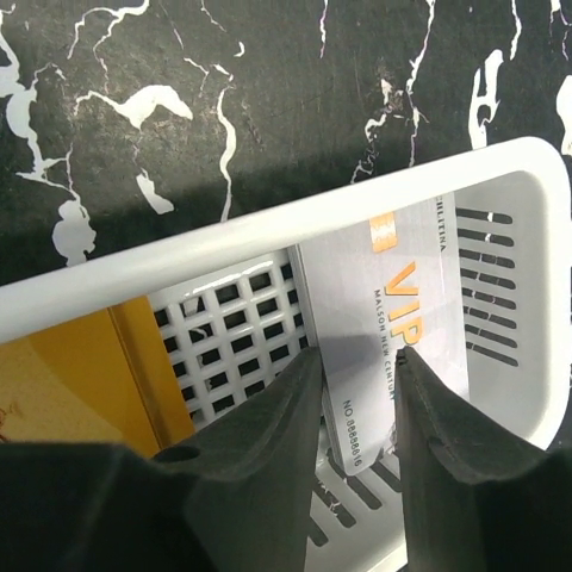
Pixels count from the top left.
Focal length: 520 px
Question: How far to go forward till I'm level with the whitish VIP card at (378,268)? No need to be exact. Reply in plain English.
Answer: The fingertips would draw level with the whitish VIP card at (378,268) after a forward move of 1 in.

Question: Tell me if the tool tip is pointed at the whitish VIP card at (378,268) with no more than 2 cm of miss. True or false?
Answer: True

